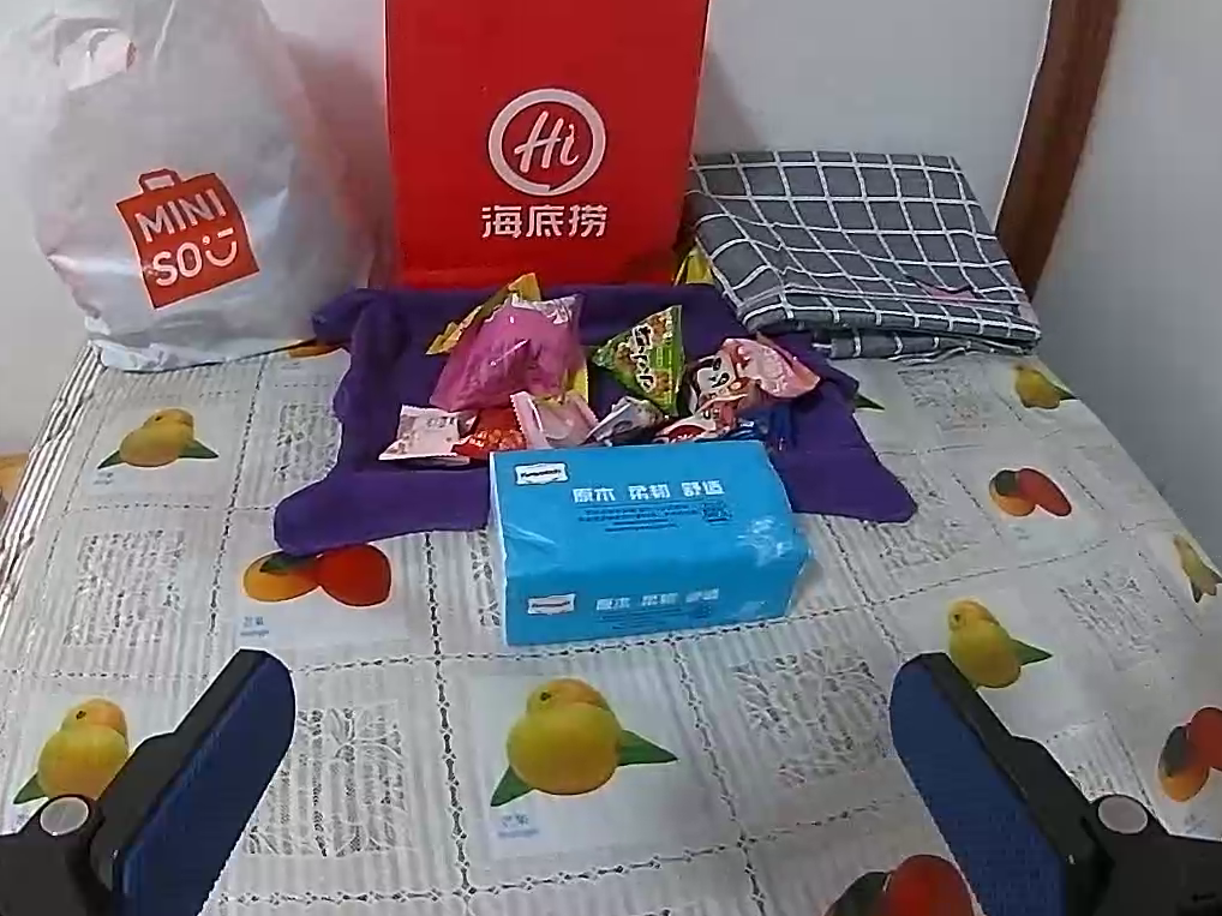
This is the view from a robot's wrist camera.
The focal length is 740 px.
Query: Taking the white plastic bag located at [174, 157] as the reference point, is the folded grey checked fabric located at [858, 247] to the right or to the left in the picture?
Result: right
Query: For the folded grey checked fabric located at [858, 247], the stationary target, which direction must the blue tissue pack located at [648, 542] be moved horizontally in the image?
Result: right
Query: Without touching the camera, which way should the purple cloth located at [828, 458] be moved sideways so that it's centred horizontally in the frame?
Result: left
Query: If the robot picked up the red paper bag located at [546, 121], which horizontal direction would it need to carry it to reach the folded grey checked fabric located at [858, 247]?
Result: right
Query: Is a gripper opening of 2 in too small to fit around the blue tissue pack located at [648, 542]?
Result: Yes.
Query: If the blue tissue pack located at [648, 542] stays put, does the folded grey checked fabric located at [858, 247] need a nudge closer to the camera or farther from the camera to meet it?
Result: closer
